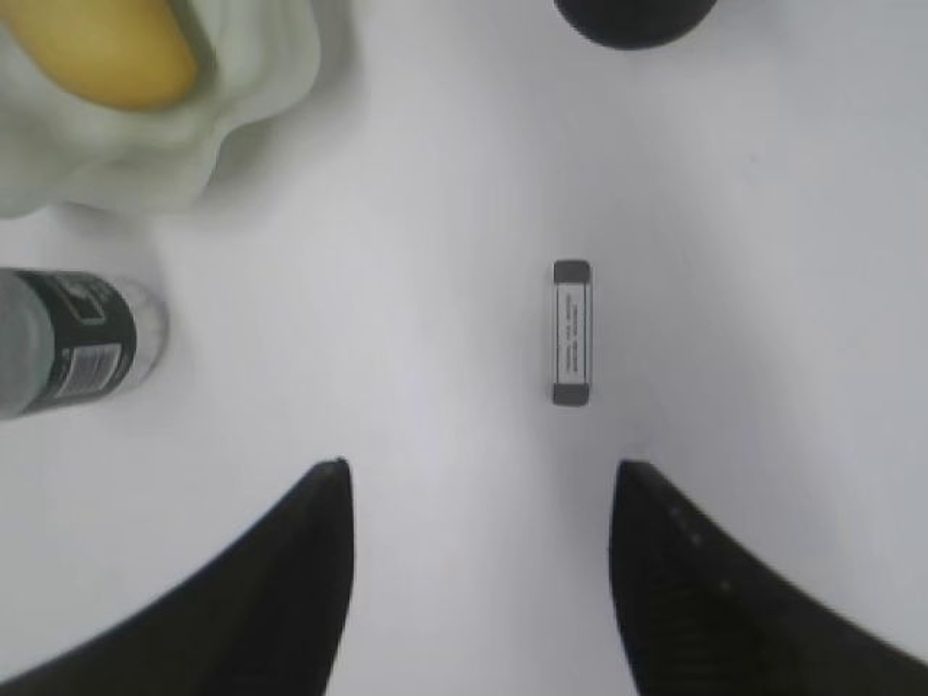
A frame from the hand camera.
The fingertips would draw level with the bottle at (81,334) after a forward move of 14.6 centimetres.
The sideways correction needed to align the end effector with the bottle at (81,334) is 14.5 centimetres to the left.
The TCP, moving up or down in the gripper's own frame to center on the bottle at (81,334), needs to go 2.3 centimetres down.
